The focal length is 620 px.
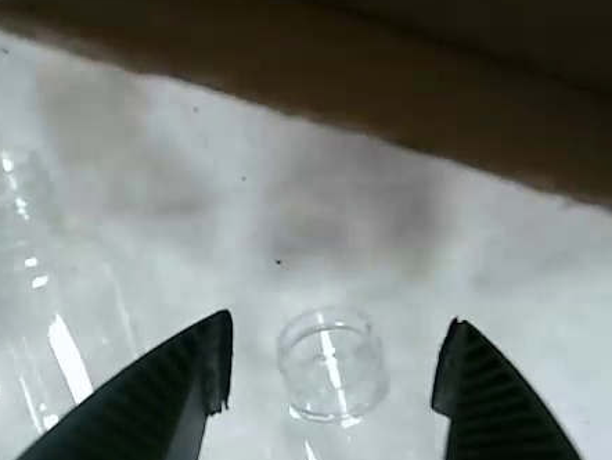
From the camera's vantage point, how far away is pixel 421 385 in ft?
0.459

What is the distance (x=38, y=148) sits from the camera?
0.117 metres

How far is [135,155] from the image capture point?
11.9 centimetres

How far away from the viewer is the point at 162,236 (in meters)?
0.125

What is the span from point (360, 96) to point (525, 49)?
0.095ft

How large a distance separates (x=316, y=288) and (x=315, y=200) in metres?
0.019

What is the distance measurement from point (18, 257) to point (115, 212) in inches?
0.90

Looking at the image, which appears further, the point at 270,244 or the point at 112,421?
the point at 270,244

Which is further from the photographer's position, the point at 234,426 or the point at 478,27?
the point at 234,426

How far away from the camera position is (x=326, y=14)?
110mm

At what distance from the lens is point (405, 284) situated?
0.131m

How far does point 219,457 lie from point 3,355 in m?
0.055

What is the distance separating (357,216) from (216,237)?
29 millimetres

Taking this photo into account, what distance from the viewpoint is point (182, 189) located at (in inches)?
4.78

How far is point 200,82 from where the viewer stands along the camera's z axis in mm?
114

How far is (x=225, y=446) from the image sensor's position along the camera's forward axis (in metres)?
0.145

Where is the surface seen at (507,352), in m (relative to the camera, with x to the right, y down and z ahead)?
(0.044, 0.027, 0.137)

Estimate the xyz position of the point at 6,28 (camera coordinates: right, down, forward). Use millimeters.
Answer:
(-52, -35, 109)

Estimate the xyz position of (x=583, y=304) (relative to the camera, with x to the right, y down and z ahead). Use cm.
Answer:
(5.7, 1.6, 13.3)

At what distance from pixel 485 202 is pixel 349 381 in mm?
49
